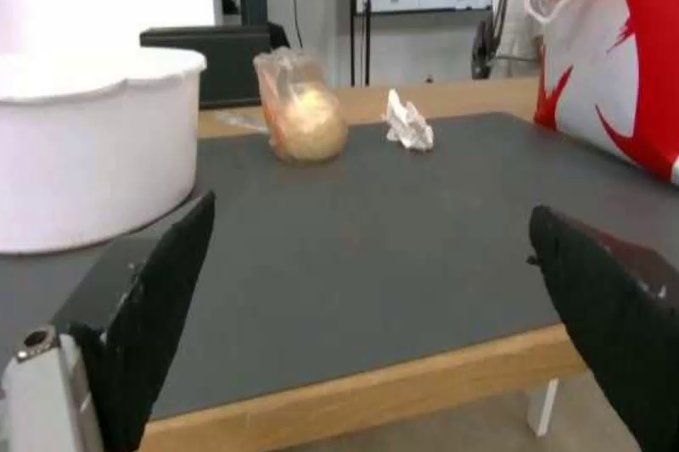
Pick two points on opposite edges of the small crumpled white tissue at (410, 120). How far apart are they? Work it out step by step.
Actual span ≈ 5.4 cm
Edge pixels: (384, 117), (428, 123)
Apparent span = √((428 - 384)² + (123 - 117)²) = 44 px
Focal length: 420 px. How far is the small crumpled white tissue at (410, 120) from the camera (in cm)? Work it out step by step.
Depth = focal length · actual span / apparent span = 420 · 5.4 / 44 = 51.5 cm
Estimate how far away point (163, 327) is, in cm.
9.7
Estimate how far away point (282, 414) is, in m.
0.198
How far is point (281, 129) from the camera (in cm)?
43.3
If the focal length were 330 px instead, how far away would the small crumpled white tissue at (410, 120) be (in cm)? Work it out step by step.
Depth = focal length · actual span / apparent span = 330 · 5.4 / 44 = 40.5 cm
